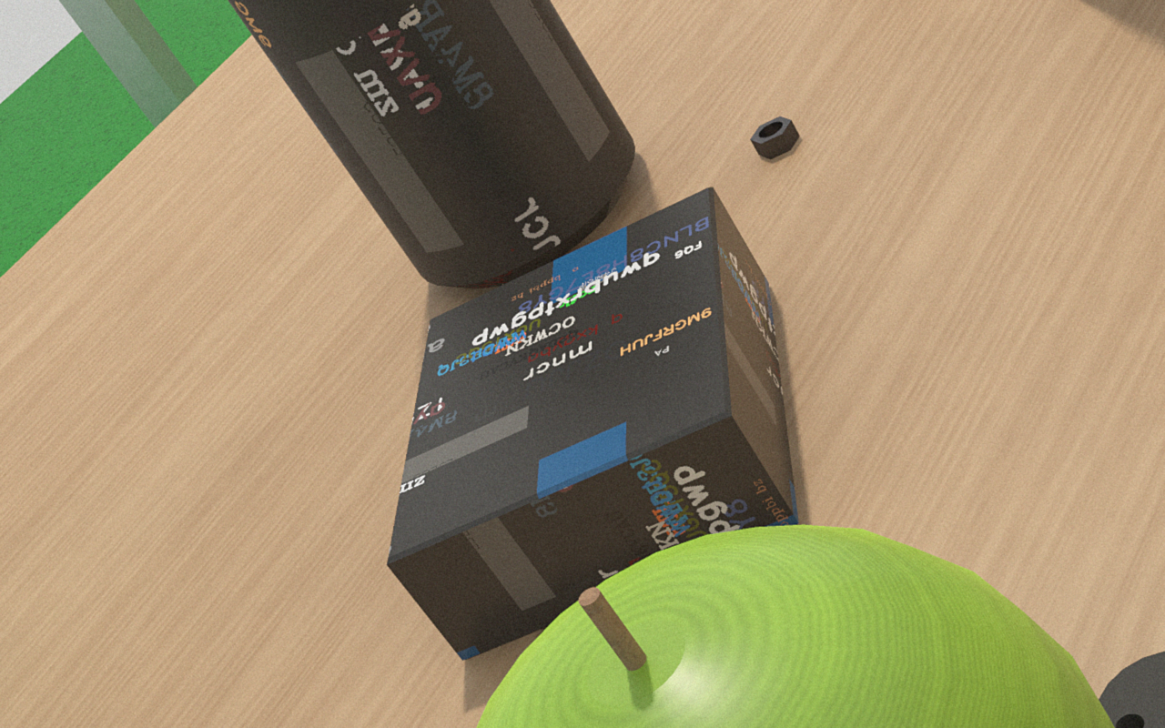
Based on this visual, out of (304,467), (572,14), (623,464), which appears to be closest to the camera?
(623,464)

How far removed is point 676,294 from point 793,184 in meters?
0.083

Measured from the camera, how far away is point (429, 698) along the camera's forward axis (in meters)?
0.332

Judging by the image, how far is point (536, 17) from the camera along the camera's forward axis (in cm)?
42.8

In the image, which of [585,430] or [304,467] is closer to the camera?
[585,430]

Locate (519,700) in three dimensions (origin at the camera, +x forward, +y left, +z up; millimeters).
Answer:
(196, 7, -37)

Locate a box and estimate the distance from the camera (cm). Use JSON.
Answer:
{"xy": [591, 425], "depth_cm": 32.1}

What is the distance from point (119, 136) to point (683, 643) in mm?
3954

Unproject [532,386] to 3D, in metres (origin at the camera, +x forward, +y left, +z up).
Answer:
(0.343, 0.010, -0.004)

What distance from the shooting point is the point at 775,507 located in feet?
1.026

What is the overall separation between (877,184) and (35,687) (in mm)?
225

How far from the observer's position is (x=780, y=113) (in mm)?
446

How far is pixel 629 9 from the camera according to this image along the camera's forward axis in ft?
1.829

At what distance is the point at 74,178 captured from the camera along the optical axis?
3.887 metres

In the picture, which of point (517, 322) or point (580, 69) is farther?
point (580, 69)

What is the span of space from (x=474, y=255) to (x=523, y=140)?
32 millimetres

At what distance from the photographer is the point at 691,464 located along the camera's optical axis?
1.011 feet

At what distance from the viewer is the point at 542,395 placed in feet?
1.112
